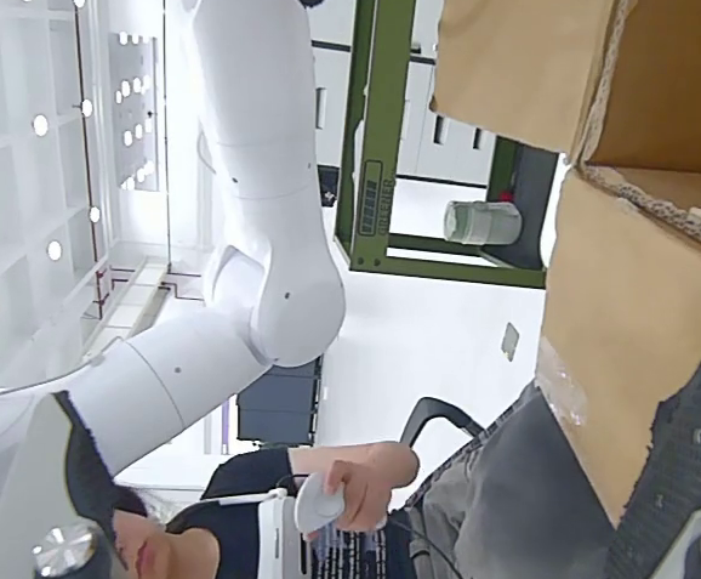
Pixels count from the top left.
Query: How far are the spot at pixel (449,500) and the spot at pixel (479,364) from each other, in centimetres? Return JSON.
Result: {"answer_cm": 188}
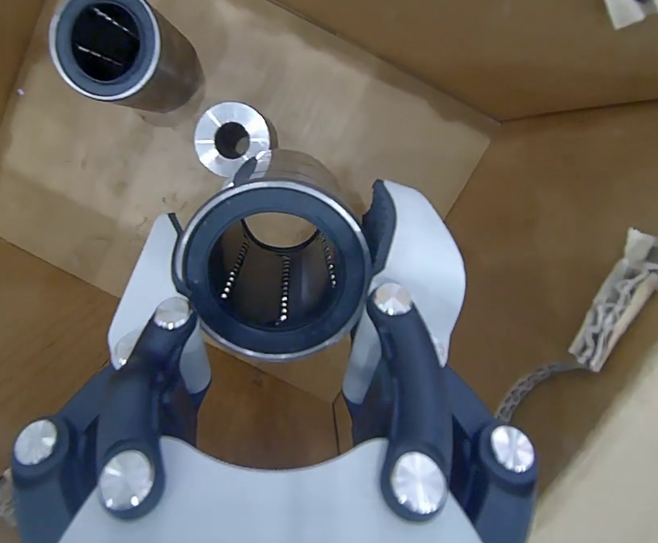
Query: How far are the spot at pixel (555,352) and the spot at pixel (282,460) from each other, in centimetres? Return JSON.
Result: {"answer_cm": 15}
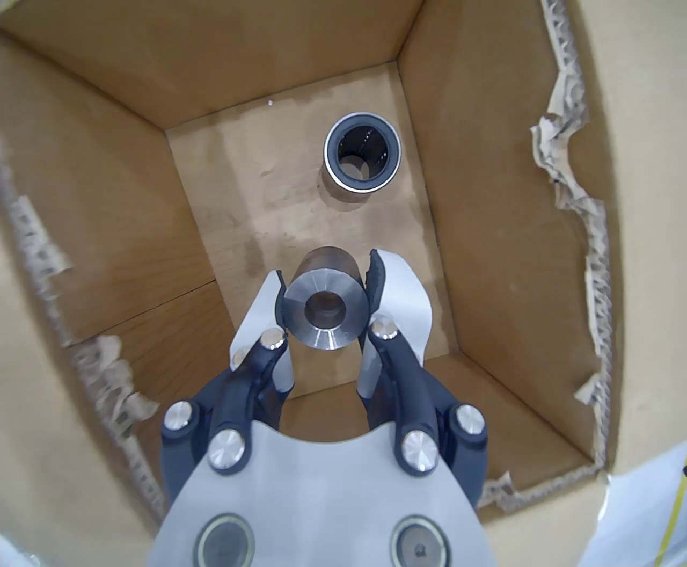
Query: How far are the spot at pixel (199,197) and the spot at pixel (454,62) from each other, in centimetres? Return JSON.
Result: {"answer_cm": 22}
